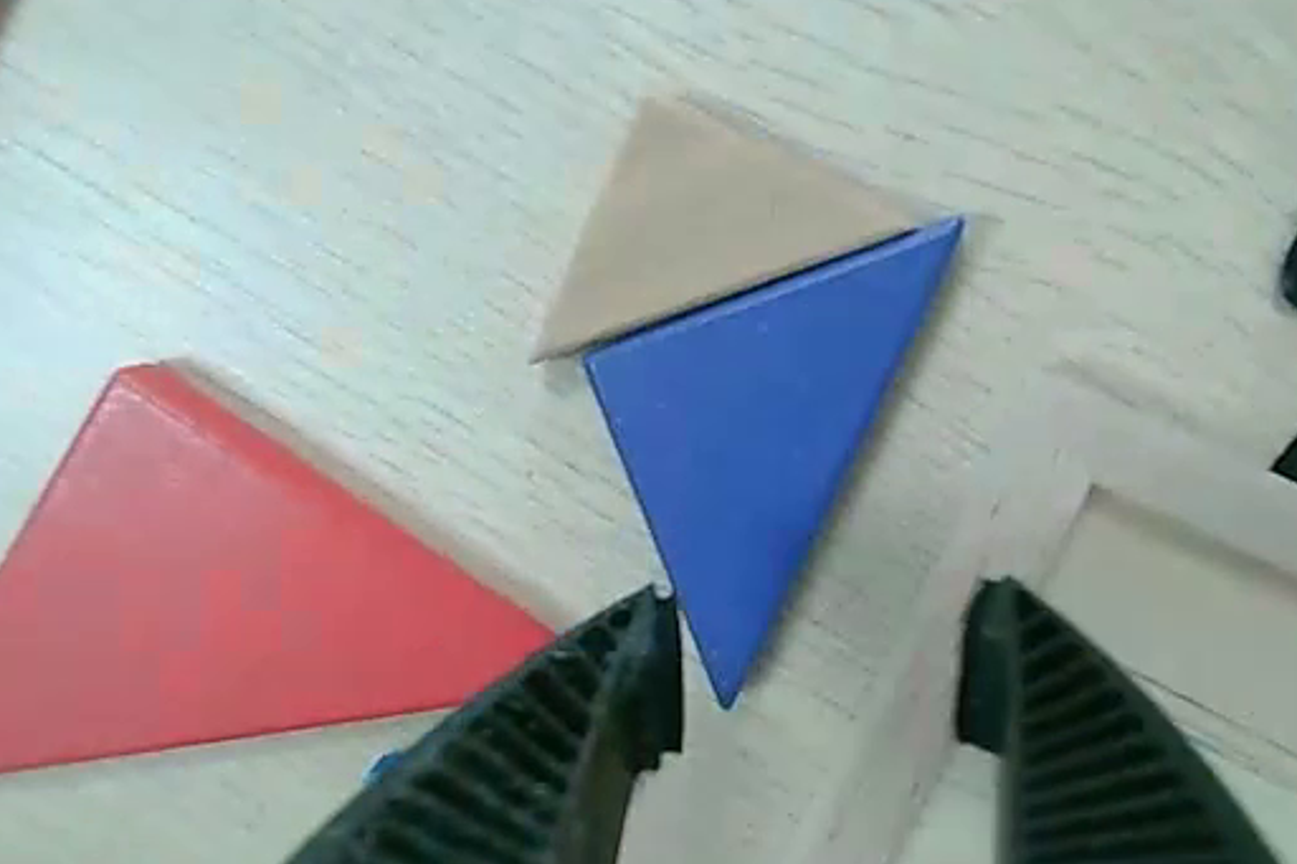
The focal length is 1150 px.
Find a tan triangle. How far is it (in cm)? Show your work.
Location: (702, 214)
Opposite edges: (665, 97), (737, 291)
Span in pixels = √((737 - 665)² + (291 - 97)²) = 207 px
Actual span ≈ 2.5 cm
Depth = focal length × actual span / span in pixels = 1150 × 2.5 / 207 = 13.9 cm
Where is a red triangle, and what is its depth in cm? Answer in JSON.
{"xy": [208, 568], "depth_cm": 15.0}
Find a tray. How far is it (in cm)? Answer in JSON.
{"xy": [900, 733], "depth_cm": 15.0}
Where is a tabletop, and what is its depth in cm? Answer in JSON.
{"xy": [338, 112], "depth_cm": 14.3}
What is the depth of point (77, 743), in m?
0.155
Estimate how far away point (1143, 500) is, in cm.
14.6
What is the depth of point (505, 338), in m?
0.148
